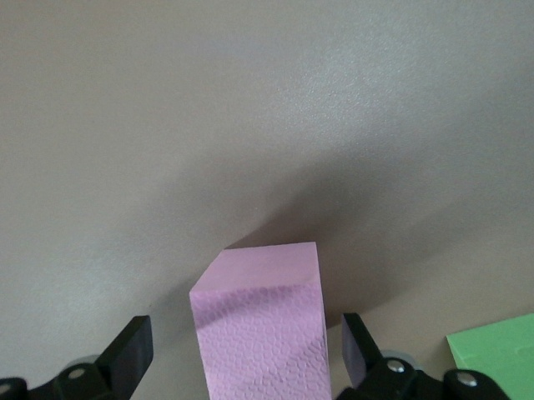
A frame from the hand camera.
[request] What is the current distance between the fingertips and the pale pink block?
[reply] Looks like 2 centimetres.
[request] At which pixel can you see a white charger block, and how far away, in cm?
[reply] I don't see any white charger block in this image.
